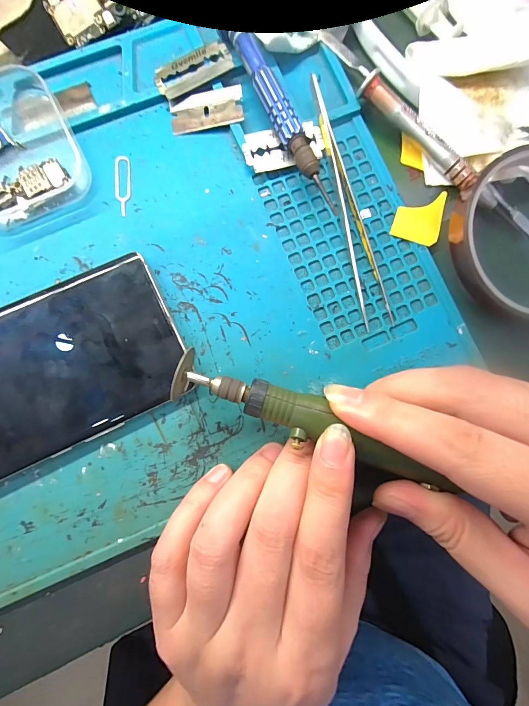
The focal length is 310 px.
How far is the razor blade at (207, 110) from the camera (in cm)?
16.8
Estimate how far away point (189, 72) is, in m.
0.17
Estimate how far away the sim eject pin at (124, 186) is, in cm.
16.5
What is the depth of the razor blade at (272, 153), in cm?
16.7
